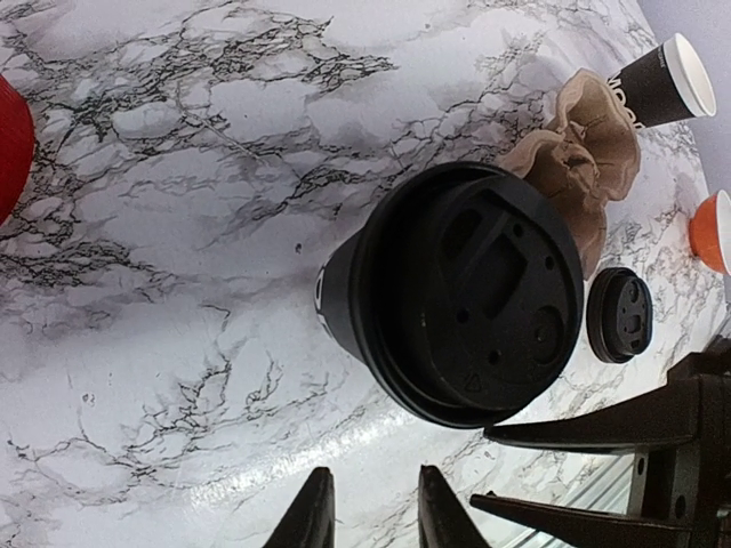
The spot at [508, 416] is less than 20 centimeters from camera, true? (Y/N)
Y
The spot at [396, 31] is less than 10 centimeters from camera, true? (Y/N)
N
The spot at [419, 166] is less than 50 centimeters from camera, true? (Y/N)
Y
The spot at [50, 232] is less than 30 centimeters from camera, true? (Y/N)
Y
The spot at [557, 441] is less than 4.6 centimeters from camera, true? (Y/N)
N
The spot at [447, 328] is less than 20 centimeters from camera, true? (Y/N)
Y
